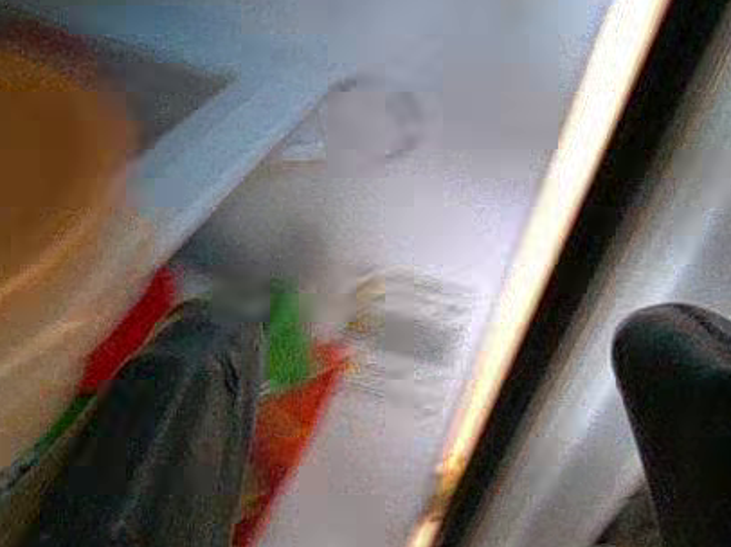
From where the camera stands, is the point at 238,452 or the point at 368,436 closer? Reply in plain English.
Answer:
The point at 238,452 is closer to the camera.
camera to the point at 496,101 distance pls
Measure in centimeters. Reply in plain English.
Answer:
It's about 33 cm away.
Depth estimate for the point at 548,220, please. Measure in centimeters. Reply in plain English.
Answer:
36 cm, roughly.
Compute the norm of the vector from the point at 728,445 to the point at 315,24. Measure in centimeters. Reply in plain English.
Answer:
29 cm or so.
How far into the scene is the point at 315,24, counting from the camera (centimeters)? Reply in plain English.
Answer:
Depth: 33 cm.
